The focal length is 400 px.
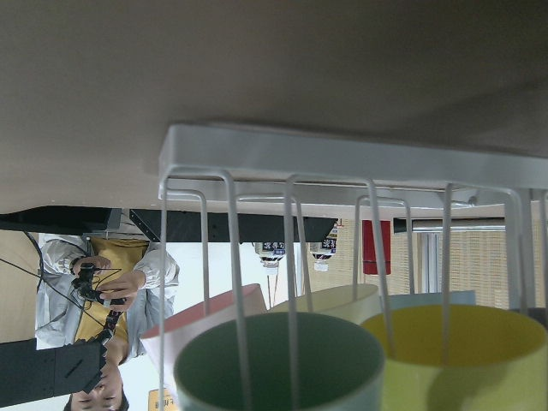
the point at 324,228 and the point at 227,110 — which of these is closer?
the point at 227,110

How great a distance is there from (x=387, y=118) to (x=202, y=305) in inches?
7.60

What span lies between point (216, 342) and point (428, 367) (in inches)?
3.32

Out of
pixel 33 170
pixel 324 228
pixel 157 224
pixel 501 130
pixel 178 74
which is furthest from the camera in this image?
pixel 324 228

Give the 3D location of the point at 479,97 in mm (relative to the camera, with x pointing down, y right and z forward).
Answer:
(-30, 55, 107)

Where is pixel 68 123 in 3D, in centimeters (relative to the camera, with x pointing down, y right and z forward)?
(-2.9, -7.0, 13.5)

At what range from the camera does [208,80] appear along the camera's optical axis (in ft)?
0.319

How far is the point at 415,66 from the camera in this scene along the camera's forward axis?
8.8cm

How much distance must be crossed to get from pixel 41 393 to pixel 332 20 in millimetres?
1150

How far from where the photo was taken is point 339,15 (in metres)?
0.069

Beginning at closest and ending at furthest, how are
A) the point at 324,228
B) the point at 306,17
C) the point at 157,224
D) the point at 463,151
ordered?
the point at 306,17 → the point at 463,151 → the point at 157,224 → the point at 324,228

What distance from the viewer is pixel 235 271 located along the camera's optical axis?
0.159 m

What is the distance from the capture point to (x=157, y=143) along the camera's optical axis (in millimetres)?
163

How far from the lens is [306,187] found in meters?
0.284

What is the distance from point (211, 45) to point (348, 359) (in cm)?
13.4

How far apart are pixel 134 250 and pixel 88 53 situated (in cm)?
151.8

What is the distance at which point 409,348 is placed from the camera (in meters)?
0.193

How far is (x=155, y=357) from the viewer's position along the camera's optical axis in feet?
0.712

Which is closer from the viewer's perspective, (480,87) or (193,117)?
(480,87)

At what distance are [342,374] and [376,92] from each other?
0.383ft

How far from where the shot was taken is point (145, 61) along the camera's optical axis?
0.284ft

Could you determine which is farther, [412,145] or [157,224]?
[157,224]

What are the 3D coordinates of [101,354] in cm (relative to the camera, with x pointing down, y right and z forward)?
(39.1, -46.2, 106.2)
